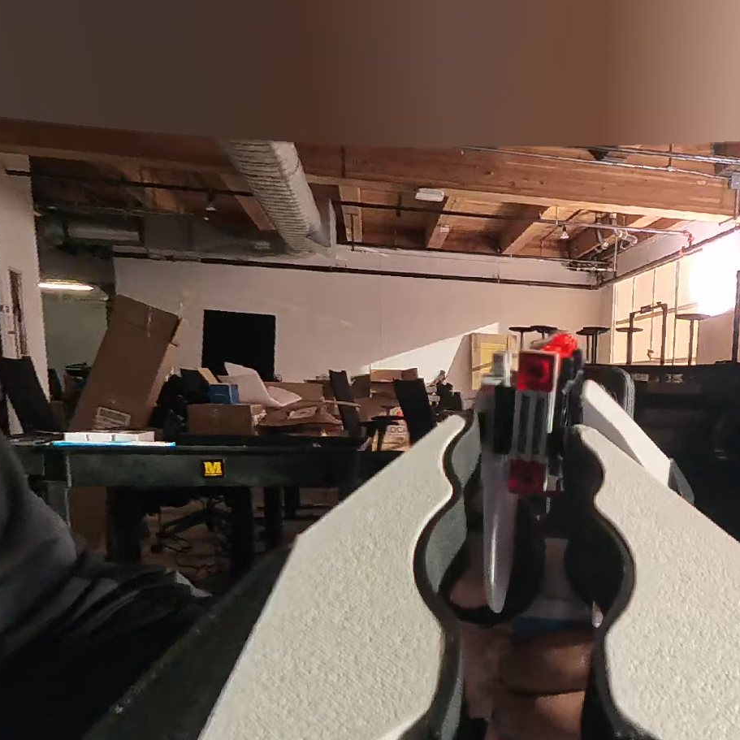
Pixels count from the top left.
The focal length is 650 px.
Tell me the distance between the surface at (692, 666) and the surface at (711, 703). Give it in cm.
That's roughly 0.5 centimetres.

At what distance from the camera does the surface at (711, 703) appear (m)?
0.061 metres from the camera.

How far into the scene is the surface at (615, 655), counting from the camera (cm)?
6.9 centimetres from the camera.

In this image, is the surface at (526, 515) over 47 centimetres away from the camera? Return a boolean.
false

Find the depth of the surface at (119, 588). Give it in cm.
It's about 38.4 centimetres away.

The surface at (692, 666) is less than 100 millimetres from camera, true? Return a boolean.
true

